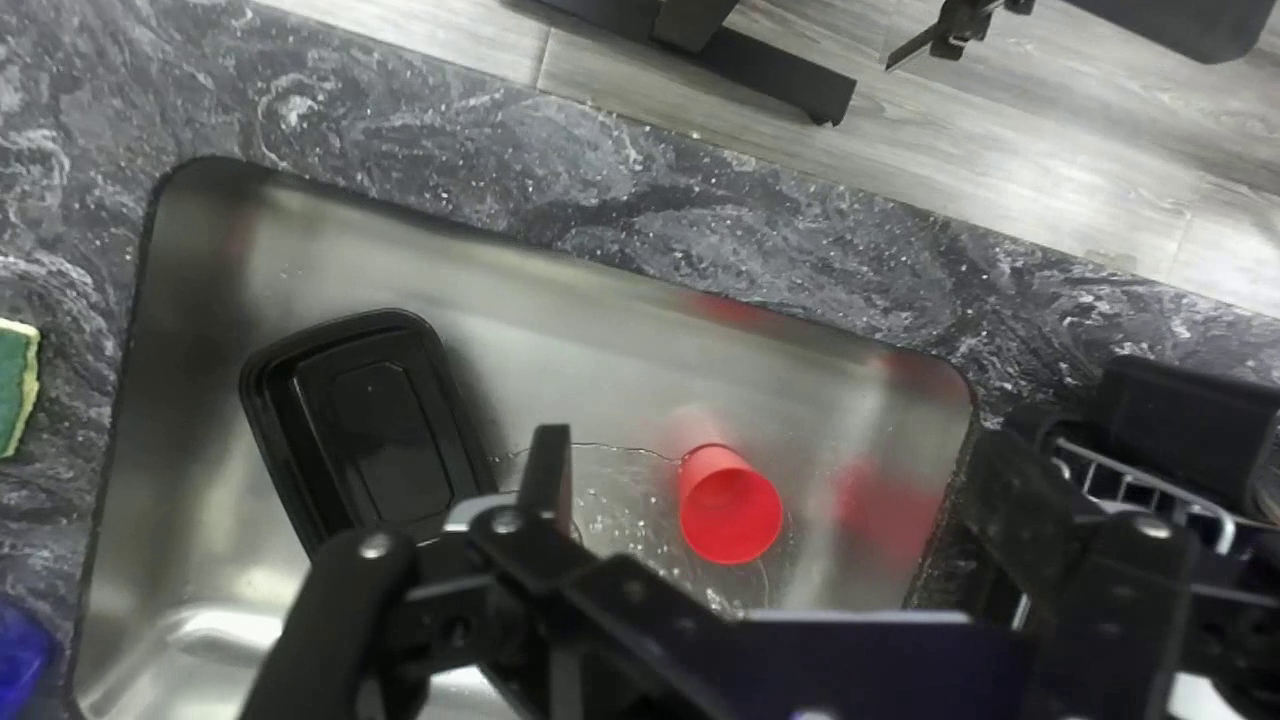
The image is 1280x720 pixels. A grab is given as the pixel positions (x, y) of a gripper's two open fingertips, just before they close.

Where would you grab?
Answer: [[672, 528], [773, 473]]

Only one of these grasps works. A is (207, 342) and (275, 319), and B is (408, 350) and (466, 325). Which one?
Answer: B

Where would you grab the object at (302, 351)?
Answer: [[292, 306], [316, 376]]

